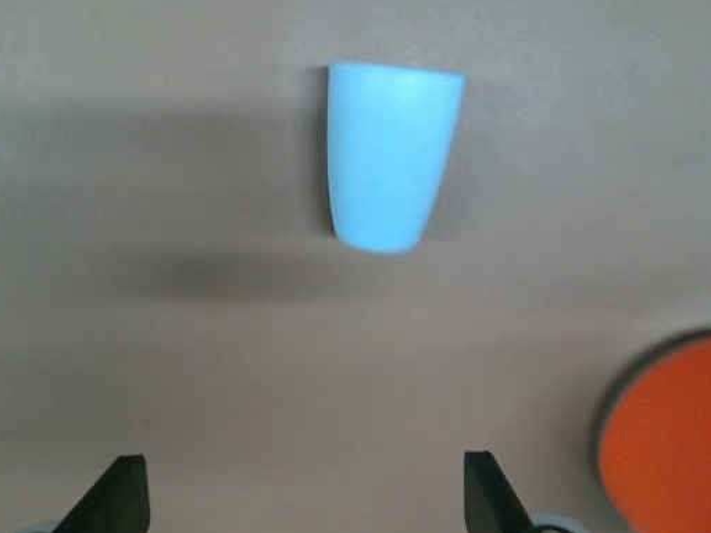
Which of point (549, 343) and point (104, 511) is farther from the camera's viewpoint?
point (549, 343)

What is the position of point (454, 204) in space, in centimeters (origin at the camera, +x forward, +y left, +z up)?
(37.2, -6.8, 4.3)

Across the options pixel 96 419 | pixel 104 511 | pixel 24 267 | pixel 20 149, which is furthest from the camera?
pixel 96 419

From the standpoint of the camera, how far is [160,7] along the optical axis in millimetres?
330

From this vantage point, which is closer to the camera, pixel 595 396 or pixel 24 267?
pixel 24 267

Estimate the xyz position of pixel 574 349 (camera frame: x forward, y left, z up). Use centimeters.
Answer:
(40.5, -16.4, -6.2)

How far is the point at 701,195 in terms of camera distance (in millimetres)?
375

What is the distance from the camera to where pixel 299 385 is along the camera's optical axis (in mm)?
407

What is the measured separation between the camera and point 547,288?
391mm

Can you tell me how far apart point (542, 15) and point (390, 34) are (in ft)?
0.314

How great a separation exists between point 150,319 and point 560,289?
0.298m

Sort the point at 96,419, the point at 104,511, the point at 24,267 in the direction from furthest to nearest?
1. the point at 96,419
2. the point at 24,267
3. the point at 104,511

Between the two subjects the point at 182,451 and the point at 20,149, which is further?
the point at 182,451

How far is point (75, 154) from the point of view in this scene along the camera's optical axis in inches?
13.89

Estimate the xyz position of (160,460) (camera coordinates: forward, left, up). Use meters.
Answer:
(0.422, 0.155, -0.154)

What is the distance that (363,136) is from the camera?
0.294m

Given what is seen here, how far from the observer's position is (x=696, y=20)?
34.2cm

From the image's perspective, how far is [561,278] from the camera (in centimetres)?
38.9

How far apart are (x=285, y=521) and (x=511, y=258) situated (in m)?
0.281

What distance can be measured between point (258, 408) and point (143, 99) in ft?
0.778

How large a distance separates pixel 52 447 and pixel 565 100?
45.8cm

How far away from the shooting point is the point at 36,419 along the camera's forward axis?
40.8 cm

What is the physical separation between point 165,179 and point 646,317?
0.359m
